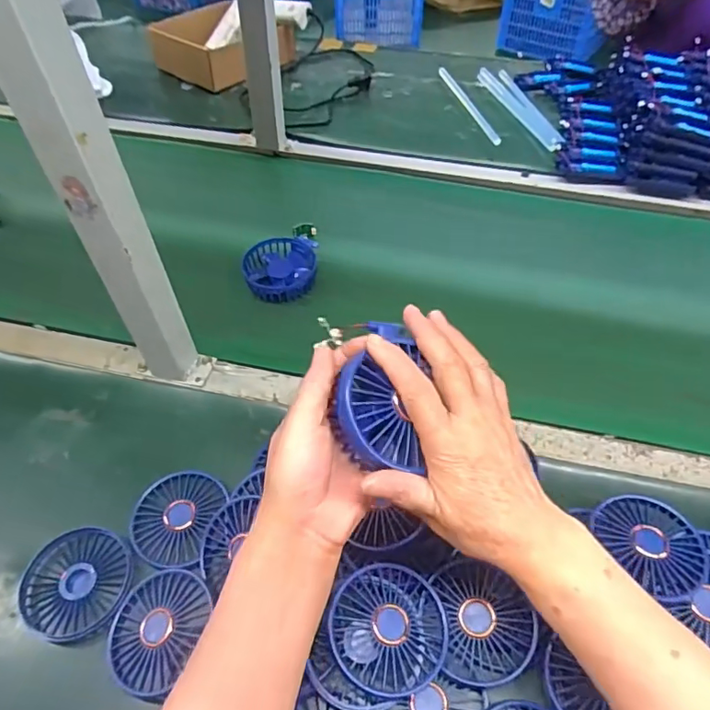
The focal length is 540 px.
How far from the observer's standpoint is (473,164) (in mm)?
811

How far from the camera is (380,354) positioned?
0.33 metres

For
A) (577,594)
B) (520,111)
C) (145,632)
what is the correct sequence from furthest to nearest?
(520,111), (145,632), (577,594)

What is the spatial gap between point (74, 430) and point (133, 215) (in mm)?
233

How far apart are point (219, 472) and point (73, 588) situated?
16.5 centimetres

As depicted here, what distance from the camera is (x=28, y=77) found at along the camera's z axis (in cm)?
32.1

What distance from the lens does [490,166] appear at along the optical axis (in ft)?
2.64

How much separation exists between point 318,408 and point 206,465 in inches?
10.98

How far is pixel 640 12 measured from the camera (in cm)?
95.6

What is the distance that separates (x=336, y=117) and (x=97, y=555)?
729mm

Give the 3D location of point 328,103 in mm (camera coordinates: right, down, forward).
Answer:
(-44, -426, 910)

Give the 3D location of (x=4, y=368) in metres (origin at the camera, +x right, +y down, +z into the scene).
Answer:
(-0.379, 0.014, 0.580)

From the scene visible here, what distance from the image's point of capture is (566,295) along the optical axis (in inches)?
29.16

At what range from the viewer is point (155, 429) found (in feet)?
1.72

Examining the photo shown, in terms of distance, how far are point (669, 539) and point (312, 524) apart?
0.30 m

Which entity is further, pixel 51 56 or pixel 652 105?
pixel 652 105

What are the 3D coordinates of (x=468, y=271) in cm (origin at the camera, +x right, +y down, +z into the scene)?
(16.0, -11.7, 75.8)

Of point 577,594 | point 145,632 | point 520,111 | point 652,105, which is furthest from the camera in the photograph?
point 520,111

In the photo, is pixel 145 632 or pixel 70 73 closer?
pixel 70 73

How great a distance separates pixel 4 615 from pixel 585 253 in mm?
752

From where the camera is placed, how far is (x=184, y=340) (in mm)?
547

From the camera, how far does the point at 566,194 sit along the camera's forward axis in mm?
756

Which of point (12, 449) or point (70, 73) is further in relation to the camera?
point (12, 449)
